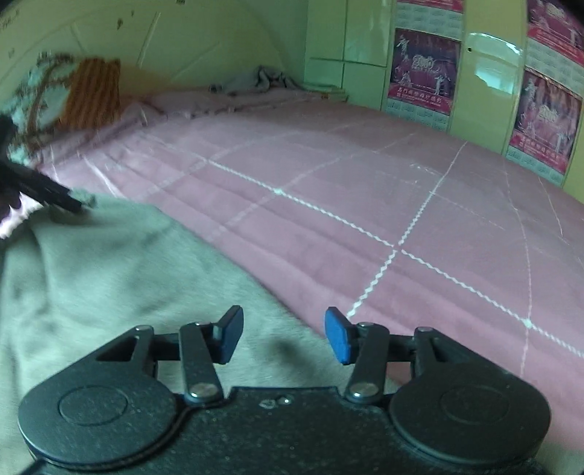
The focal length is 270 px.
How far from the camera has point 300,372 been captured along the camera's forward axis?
0.520 ft

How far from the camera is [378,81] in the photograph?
1.336 metres

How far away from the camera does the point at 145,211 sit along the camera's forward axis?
29.1 cm

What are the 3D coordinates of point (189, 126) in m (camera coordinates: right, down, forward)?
(-0.249, -0.309, 0.595)

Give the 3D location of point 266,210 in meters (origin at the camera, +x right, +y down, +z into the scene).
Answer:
(-0.026, -0.045, 0.303)

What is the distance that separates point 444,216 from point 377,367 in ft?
1.035

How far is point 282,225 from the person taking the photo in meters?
0.281

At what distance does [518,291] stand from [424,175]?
0.272 metres

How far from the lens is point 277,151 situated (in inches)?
17.87

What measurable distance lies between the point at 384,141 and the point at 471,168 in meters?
0.215

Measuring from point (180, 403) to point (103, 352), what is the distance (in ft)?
0.121

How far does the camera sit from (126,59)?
70.6cm

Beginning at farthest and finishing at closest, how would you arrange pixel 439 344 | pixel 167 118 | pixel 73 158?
pixel 167 118
pixel 73 158
pixel 439 344

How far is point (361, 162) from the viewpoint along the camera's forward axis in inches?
17.07

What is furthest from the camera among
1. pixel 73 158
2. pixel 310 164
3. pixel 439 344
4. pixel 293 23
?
pixel 293 23

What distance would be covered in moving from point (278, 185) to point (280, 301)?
19.1cm

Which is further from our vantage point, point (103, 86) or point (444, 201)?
point (103, 86)

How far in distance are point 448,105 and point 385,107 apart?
0.393 m

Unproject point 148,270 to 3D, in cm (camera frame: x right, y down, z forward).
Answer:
(-12.5, 1.9, 21.8)

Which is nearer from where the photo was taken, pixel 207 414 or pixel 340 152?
pixel 207 414

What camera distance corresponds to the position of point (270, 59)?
1279 millimetres

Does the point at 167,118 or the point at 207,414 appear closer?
the point at 207,414

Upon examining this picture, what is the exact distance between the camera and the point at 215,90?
920 millimetres
